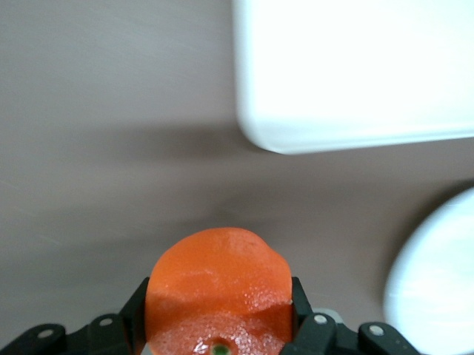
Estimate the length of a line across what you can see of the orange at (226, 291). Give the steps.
Real size ≈ 6.5 cm
Edge pixels: (147, 291), (291, 291)
Size in pixels = 291 - 147 = 144 px
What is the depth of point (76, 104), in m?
0.22
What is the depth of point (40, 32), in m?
0.20
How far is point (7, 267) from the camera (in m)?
0.25
